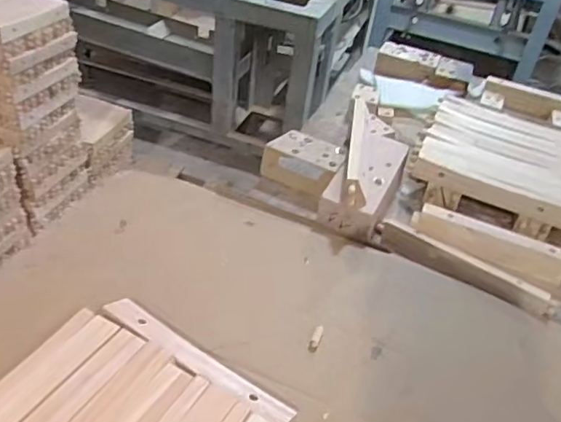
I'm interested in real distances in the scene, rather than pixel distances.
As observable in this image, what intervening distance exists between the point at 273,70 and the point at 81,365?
6.315ft

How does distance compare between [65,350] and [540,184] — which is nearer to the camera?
[65,350]

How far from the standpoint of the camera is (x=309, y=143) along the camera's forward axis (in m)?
0.934

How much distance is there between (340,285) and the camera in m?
0.766

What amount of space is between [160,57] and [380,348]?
1.959 m

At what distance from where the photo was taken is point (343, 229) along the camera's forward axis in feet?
2.780

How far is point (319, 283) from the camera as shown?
0.771 meters

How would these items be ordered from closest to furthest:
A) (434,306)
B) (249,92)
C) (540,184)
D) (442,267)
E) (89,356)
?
1. (89,356)
2. (434,306)
3. (442,267)
4. (540,184)
5. (249,92)

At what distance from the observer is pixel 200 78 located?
7.498ft

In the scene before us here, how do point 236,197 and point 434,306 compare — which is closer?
point 434,306

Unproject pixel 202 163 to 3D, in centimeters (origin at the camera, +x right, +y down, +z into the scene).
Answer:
(-33.1, -20.1, 237.9)

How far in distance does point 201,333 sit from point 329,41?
1667 mm

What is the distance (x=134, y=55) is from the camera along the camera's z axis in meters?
2.412

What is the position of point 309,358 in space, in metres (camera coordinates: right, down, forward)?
(0.035, 0.177, 0.673)

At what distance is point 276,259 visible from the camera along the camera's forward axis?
31.80 inches

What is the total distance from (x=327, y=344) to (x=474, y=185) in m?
0.394

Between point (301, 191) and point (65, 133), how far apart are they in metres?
0.959

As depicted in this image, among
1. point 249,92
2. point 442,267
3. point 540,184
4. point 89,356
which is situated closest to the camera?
point 89,356

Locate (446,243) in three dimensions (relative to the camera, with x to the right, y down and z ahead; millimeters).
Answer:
(256, 49, 867)

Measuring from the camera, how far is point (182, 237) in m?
0.820

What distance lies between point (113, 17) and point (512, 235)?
199.7 cm

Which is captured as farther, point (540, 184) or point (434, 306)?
point (540, 184)

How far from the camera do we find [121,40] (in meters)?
2.407
